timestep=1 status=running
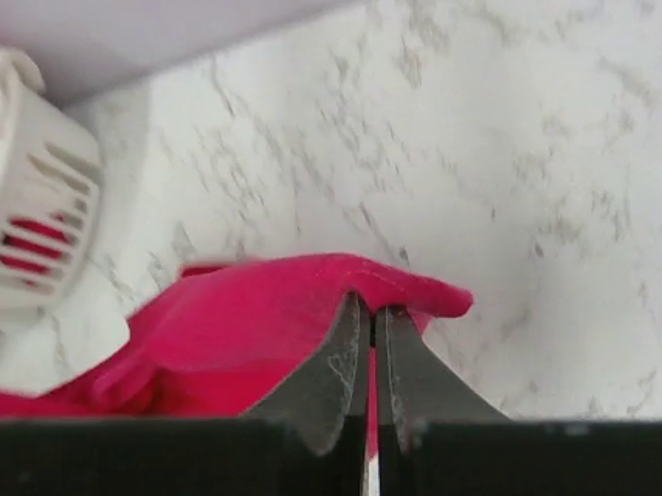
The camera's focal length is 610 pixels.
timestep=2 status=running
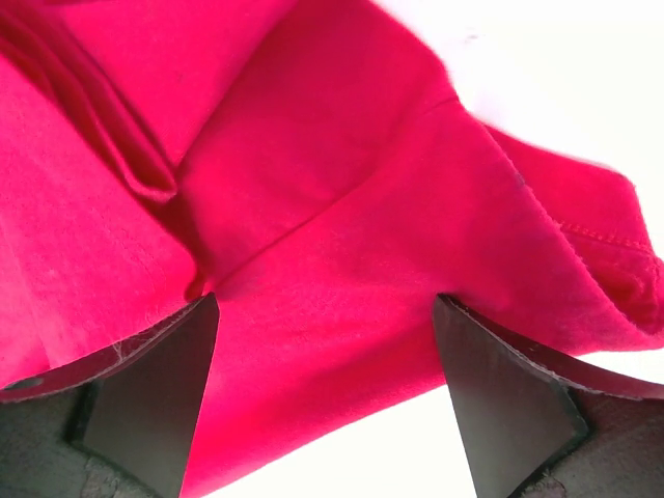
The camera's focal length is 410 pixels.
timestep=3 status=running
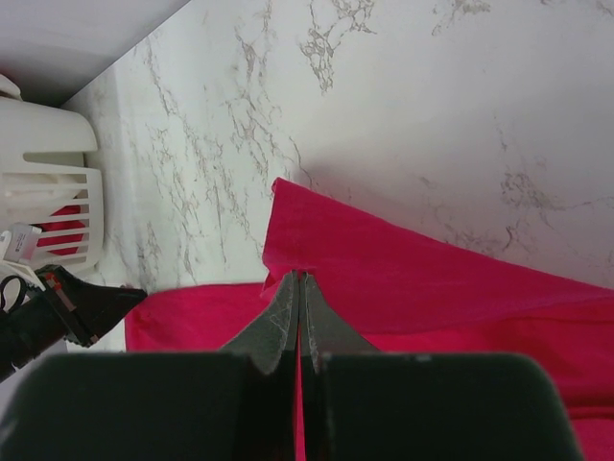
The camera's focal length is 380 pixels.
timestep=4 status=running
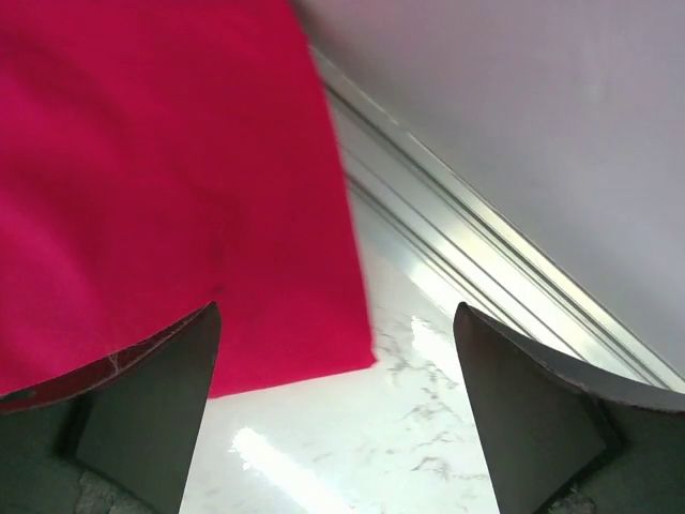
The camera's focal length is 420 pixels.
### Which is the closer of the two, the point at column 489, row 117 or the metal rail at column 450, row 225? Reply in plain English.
The point at column 489, row 117 is closer to the camera.

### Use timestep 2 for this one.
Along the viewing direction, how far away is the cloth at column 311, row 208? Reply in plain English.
Approximately 0.136 metres.

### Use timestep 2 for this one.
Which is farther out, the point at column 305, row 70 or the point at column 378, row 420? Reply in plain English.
That's the point at column 378, row 420.

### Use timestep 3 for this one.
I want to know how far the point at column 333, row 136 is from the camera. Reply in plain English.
Its depth is about 0.284 metres.

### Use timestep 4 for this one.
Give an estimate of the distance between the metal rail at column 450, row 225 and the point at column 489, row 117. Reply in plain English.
Somewhere around 0.070 metres.

